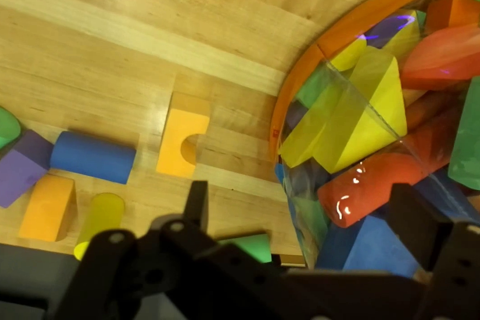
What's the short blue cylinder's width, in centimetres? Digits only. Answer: 3.9
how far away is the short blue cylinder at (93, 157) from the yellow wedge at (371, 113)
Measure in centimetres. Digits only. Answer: 25.3
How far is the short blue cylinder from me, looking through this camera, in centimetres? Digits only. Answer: 32.1
